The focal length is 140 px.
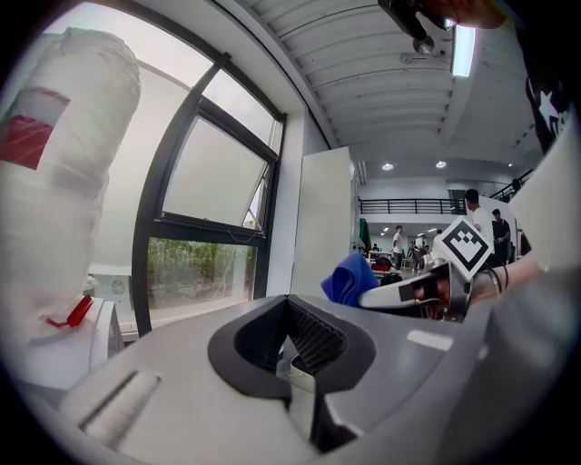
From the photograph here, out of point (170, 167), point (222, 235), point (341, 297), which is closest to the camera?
point (341, 297)

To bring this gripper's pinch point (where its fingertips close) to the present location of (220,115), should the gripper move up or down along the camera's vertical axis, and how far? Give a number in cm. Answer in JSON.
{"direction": "up", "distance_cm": 88.8}

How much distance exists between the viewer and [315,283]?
3.151 feet

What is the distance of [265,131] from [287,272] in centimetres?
151.1

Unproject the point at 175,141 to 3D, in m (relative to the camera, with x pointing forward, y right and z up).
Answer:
(0.532, -0.605, 0.482)

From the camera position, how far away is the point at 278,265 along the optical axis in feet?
3.79

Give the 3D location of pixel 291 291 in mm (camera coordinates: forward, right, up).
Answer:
(1049, 27, -492)

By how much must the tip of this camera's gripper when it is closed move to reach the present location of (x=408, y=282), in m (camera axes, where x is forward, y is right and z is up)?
(0.017, 0.133, -0.008)

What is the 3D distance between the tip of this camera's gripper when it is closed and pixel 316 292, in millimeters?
948

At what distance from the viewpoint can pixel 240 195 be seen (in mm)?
1209

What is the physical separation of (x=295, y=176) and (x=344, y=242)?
72.2 cm

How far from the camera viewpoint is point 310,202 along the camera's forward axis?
1.08 metres

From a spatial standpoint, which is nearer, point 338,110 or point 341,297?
point 341,297

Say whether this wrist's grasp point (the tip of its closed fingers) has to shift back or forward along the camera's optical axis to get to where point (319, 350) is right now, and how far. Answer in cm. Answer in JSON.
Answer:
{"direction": "back", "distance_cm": 4.1}

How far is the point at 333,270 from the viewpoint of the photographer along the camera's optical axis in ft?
2.98

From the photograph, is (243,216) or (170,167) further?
(243,216)

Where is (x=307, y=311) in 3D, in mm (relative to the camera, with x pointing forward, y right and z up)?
(81, 12, -53)

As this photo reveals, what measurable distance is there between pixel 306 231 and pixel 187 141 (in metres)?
1.09

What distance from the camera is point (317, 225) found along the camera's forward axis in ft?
3.36

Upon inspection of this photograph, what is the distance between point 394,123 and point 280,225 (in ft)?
7.33

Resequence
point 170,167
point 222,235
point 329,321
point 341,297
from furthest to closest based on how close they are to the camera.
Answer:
point 222,235
point 170,167
point 341,297
point 329,321

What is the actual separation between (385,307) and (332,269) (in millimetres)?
815

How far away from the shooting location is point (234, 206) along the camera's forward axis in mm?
1187

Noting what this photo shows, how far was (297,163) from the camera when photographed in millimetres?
1210

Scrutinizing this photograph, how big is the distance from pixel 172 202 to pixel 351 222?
1.25m

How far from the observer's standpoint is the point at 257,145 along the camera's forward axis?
108.9 cm

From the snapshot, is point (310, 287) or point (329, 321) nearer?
point (329, 321)
